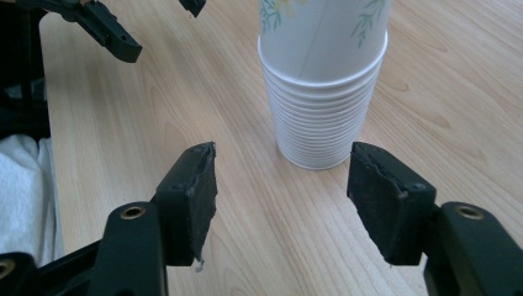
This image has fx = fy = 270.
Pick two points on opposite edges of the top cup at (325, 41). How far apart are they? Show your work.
Physical size ≈ 6.1 cm
Endpoints: (260, 41), (382, 41)
Size in the image = 382 - 260 = 122 px
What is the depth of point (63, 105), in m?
0.318
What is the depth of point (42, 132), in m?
0.326
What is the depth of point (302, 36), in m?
0.118
